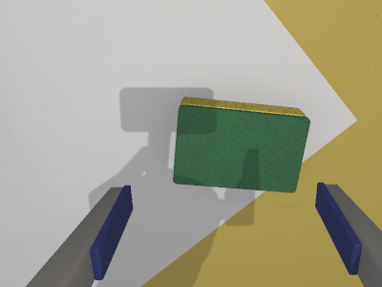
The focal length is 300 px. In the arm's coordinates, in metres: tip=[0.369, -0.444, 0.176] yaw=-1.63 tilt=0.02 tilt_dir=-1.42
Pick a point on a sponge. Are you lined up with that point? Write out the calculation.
Sponge: at (239, 144)
Going straight down, the gripper lands at: (216, 94)
Error right in the image ≈ 0.016 m
Error up in the image ≈ -0.033 m
Image right, in the arm's axes = (cos(yaw), sin(yaw)) = (cos(-1.63), sin(-1.63)) = (-0.059, -0.998)
Image up, in the arm's axes = (-sin(yaw), cos(yaw)) = (0.998, -0.059)
Move = error right × image right + error up × image up = 0.016 × (-0.059, -0.998) + (-0.033) × (0.998, -0.059) = (-0.034, -0.014) m
Goal = tip + move = (0.369, -0.444) + (-0.034, -0.014) = (0.335, -0.458) m
Length of the move = √((-0.034)² + (-0.014)²) = 0.037 m
Lined up (within 0.02 m)? 0.037 ≥ 0.02, so no
